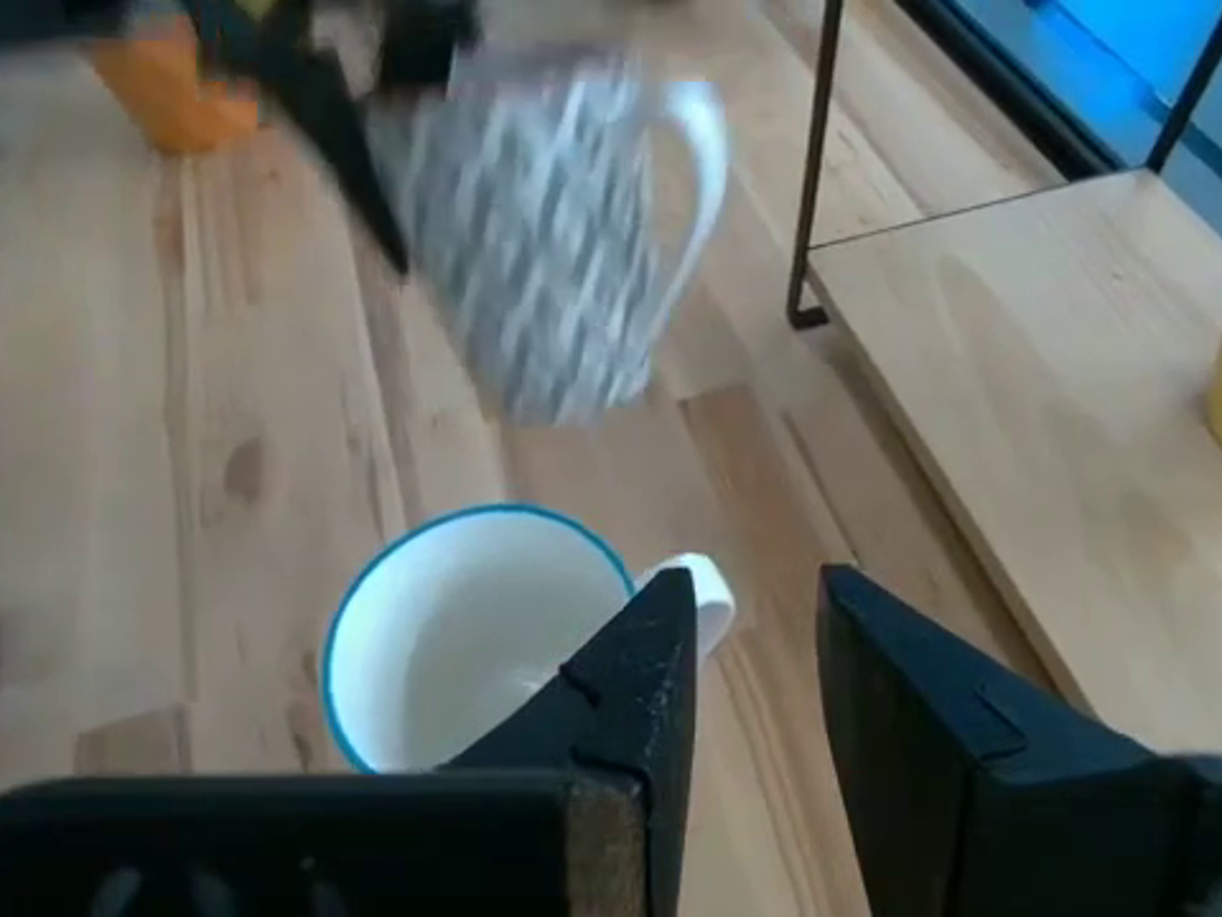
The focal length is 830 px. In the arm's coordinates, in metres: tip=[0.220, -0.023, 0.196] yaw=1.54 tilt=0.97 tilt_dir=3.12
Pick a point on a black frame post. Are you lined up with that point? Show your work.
Black frame post: pixel (813, 177)
Where the gripper would land if lowered vertically: (721, 868)
Offset right in the picture ≈ 0.043 m
Offset up in the picture ≈ 0.249 m
Picture right, in the arm's axes = (cos(yaw), sin(yaw)) = (cos(1.54), sin(1.54)) = (0.031, 1.000)
Picture up, in the arm's axes = (-sin(yaw), cos(yaw)) = (-1.000, 0.031)
Move = offset right × picture right + offset up × picture up = 0.043 × (0.031, 1.000) + 0.249 × (-1.000, 0.031) = (-0.248, 0.051) m
Goal = tip + move = (0.220, -0.023) + (-0.248, 0.051) = (-0.028, 0.028) m
Length of the move = √((-0.248)² + 0.051²) = 0.253 m
Lined up (within 0.02 m)? 0.253 ≥ 0.02, so no
